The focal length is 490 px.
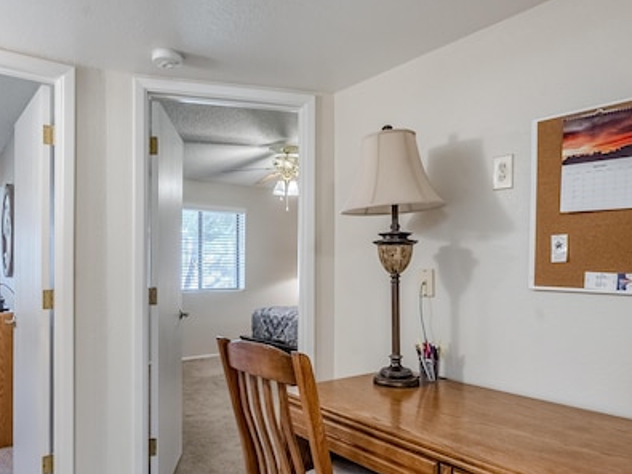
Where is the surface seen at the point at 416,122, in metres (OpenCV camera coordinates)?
(0.43, -0.49, 2.14)

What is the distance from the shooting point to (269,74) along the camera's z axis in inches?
90.5

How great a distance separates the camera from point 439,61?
2071 mm

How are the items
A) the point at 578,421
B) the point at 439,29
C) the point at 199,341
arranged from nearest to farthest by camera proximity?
the point at 578,421 < the point at 439,29 < the point at 199,341

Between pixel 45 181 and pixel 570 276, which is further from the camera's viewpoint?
pixel 45 181

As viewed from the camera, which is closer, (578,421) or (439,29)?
(578,421)

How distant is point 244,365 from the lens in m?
1.30

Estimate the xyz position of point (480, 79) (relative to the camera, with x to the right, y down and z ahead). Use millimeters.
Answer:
(622, -592, 1913)

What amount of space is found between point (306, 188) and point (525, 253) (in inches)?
44.3

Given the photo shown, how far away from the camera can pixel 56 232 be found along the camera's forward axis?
2086mm

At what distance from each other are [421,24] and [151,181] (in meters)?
1.39

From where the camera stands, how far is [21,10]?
1.70 m

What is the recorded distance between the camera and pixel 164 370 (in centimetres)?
249

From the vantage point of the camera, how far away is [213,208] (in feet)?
20.6

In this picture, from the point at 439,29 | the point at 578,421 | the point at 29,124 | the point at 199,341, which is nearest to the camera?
the point at 578,421

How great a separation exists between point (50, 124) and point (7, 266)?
161cm

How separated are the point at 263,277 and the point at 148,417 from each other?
4531 mm

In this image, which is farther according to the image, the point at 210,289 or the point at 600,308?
the point at 210,289

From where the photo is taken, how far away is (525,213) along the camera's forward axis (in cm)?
173

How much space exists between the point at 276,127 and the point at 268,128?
0.09 m

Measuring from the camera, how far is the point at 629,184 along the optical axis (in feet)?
4.86

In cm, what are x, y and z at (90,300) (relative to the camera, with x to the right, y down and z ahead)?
(-101, 29, 213)

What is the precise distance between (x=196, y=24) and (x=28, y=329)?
5.52ft
